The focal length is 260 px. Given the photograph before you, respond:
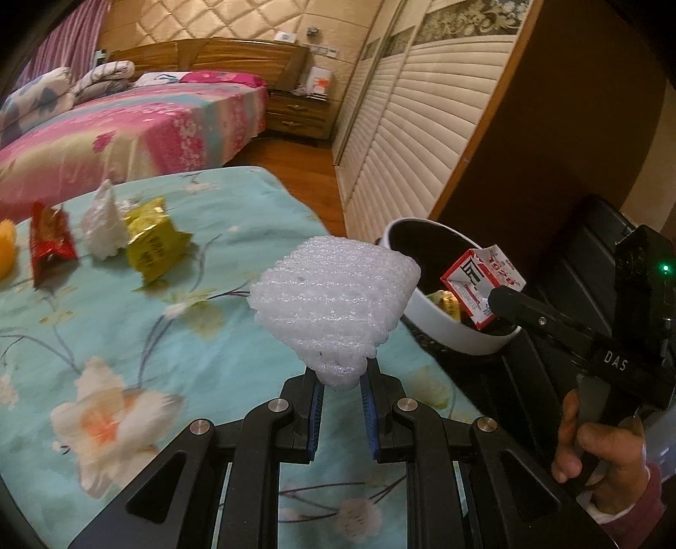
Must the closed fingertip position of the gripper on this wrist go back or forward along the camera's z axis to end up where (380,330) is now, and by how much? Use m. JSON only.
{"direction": "back", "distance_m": 0.038}

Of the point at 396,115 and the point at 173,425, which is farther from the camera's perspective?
the point at 396,115

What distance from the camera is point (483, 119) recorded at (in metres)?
0.33

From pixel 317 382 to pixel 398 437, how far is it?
3.5cm

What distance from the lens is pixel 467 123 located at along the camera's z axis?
418mm

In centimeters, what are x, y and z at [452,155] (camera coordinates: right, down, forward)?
(23.4, -28.6, 47.3)

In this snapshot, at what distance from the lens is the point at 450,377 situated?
20.5 cm

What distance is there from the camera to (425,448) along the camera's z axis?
5.7cm

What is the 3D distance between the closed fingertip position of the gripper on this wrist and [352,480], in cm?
7.9

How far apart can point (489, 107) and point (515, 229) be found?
0.27 metres

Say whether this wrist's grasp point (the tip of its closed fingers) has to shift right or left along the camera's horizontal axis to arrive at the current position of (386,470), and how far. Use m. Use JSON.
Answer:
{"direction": "right", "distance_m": 0.030}

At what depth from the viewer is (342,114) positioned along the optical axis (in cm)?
183.7

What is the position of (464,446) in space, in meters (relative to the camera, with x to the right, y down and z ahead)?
(0.035, 0.044, 0.061)

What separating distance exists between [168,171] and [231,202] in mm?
489

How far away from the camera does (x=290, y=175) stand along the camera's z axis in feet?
4.71

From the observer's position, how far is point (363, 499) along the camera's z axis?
124mm

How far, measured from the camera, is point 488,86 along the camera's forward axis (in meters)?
0.34

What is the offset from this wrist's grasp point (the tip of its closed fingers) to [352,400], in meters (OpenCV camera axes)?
(0.008, 0.039, 0.038)

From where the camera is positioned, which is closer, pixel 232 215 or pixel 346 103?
pixel 232 215

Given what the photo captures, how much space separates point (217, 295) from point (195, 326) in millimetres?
33

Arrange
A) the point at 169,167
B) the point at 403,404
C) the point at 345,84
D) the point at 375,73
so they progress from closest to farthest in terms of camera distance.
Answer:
the point at 403,404
the point at 169,167
the point at 375,73
the point at 345,84

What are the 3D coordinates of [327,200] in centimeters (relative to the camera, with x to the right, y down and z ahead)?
(-7.2, -47.8, 135.3)

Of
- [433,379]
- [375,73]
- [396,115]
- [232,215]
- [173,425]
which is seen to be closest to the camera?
[173,425]

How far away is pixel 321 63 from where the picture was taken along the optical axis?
161.2cm

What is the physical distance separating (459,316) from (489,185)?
289mm

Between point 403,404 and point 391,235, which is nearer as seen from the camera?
point 403,404

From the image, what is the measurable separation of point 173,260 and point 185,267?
0.01 m
